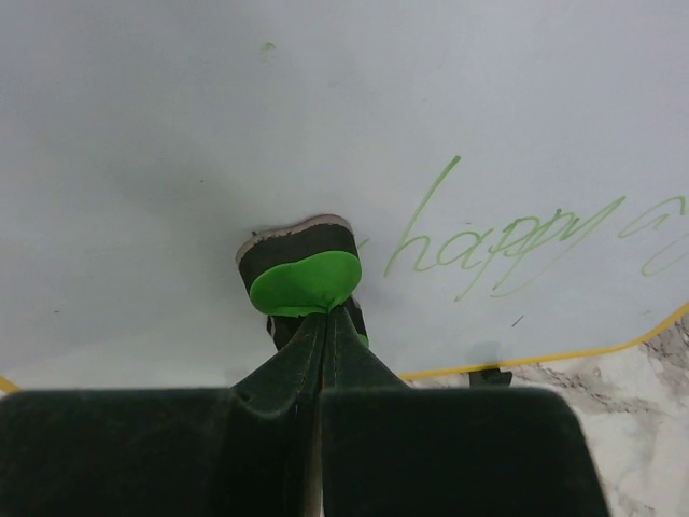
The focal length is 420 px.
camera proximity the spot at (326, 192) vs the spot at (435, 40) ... the spot at (435, 40)
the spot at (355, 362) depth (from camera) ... 9.5 cm
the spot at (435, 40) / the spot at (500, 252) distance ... 9.3 cm
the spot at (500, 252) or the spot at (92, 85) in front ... the spot at (92, 85)
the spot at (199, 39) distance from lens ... 9.0 cm
